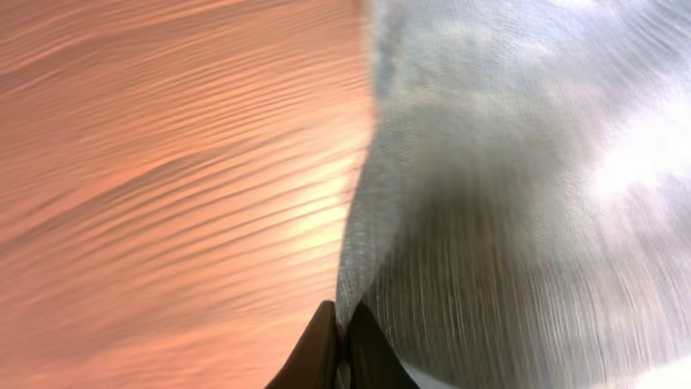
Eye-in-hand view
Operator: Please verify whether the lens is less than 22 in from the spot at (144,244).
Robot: Yes.
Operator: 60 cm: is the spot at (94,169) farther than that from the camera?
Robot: No.
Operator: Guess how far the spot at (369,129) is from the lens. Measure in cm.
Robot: Looks like 23.1 cm.
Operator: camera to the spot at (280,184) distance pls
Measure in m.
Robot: Close to 0.239 m.
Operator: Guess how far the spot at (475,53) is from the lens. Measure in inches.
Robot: Around 8.4 in.
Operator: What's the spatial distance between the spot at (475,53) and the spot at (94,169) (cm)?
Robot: My estimate is 27.5 cm.
